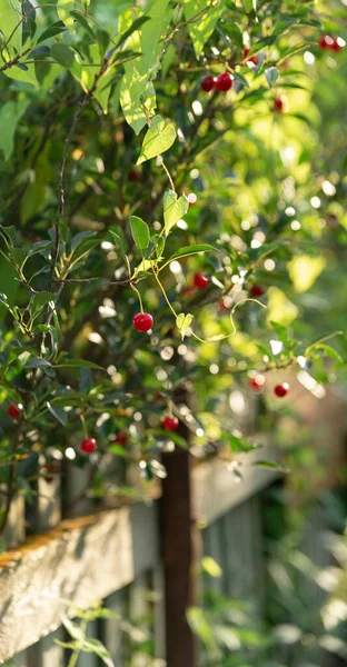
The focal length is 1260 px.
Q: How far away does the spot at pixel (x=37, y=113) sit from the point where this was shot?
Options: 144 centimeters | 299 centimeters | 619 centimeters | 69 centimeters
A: 144 centimeters
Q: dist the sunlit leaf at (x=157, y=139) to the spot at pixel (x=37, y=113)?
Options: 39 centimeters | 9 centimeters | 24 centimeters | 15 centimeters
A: 39 centimeters
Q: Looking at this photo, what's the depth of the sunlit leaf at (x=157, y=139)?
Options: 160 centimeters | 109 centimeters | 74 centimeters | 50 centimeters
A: 109 centimeters
